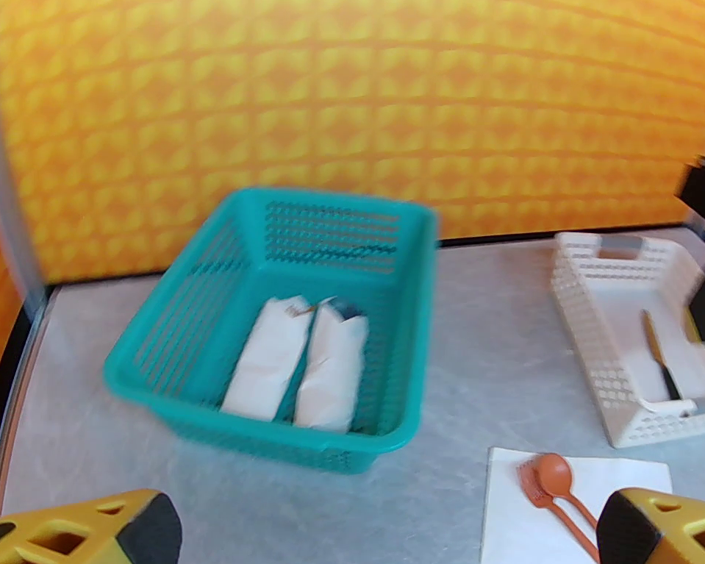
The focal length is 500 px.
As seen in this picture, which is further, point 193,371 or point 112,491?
point 193,371

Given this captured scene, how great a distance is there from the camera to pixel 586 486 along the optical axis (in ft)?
1.300

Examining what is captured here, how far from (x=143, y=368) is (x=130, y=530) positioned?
37.4 cm

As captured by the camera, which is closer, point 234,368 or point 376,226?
point 234,368

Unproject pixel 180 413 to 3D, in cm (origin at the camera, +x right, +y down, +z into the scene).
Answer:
(-12.8, 9.8, 34.2)

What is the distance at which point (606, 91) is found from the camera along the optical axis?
0.630 meters

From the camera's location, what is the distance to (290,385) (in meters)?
0.491

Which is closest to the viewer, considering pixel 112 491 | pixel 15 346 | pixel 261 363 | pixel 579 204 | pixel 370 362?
pixel 112 491

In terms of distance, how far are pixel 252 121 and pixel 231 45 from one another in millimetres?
102

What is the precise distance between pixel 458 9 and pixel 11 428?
0.719 metres

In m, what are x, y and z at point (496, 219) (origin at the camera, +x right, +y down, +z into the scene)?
(0.220, -0.095, 0.732)

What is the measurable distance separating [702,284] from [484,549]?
0.272 meters

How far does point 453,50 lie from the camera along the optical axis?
0.564 metres

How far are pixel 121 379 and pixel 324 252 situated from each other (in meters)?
0.328

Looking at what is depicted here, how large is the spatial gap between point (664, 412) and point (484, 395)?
7.46 inches

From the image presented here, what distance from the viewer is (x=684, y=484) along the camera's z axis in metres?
0.380

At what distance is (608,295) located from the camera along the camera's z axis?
2.025ft

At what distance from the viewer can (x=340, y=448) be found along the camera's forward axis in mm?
325

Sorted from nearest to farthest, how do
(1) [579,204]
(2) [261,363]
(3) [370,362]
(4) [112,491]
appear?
(4) [112,491] < (2) [261,363] < (3) [370,362] < (1) [579,204]

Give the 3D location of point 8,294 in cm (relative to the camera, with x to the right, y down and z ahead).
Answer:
(-47.7, 1.9, 55.1)

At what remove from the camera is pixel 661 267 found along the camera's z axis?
24.55 inches

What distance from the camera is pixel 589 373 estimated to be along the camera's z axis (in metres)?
0.489

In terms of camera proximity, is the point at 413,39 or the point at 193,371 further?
the point at 413,39
